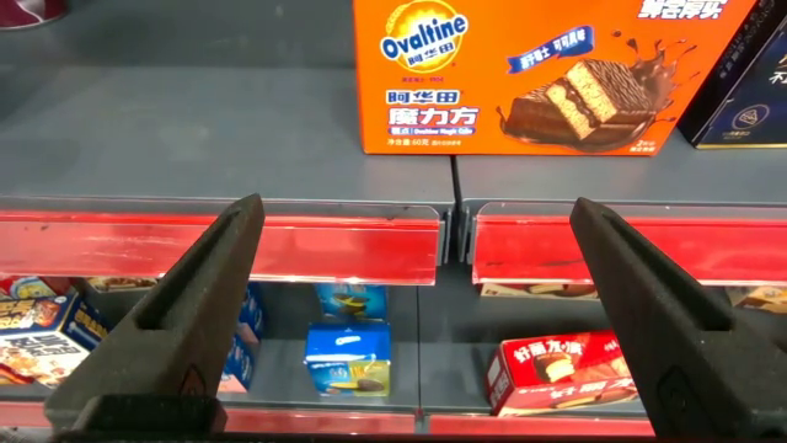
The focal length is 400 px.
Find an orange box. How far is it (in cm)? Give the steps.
Location: (529, 74)
Opposite edges: (357, 78), (705, 78)
Apparent span = 705 − 357 = 348 px
Real span ≈ 17.1 cm
Depth = focal length × real span / apparent span = 400 × 17.1 / 348 = 19.7 cm
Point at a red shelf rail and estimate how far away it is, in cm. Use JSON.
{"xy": [308, 246], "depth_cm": 21.6}
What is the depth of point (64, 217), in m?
0.218
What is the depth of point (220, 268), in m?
0.090
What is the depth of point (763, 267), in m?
0.217
